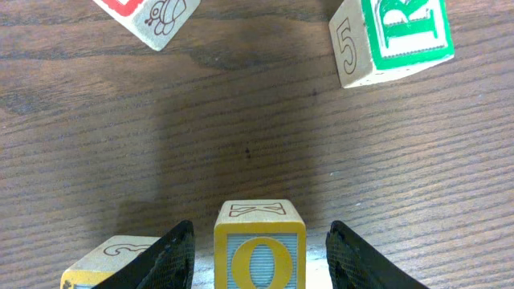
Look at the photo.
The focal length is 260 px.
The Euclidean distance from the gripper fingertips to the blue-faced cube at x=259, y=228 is 14 mm.
